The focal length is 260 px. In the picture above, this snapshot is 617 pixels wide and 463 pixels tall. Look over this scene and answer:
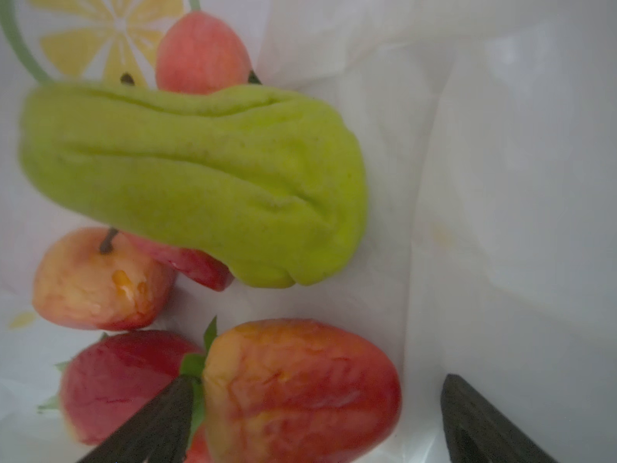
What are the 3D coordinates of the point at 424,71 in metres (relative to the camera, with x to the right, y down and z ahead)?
(0.044, -0.057, 0.101)

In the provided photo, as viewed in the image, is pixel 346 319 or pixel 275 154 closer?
pixel 275 154

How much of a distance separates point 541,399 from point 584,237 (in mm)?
51

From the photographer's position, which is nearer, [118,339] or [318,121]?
[318,121]

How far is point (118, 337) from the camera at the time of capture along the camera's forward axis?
0.124 meters

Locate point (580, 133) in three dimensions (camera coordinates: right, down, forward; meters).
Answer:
(0.084, -0.029, 0.082)

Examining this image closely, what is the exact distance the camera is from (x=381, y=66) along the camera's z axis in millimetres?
108

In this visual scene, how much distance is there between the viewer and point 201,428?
0.091 meters

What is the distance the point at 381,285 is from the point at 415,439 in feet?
0.190

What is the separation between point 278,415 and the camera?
77 millimetres

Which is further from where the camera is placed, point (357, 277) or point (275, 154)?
point (357, 277)

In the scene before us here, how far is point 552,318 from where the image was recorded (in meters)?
0.084

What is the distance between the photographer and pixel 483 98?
0.304 ft

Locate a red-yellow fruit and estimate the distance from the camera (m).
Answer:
(300, 392), 0.078 m

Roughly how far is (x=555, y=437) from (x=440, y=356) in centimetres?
3.9

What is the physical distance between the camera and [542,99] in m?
0.086

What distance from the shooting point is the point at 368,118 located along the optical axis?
109mm

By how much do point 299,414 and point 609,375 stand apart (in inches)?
3.73
